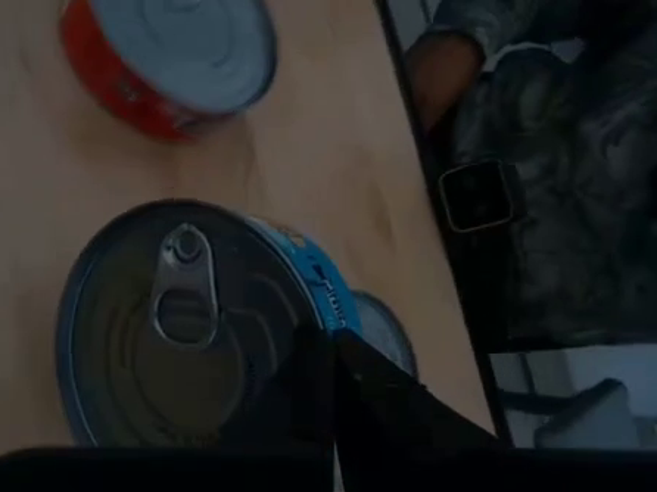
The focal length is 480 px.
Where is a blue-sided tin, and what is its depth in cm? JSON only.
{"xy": [198, 285], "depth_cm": 11.4}
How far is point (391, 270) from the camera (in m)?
0.293
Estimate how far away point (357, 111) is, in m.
0.298
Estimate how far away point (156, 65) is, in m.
0.176
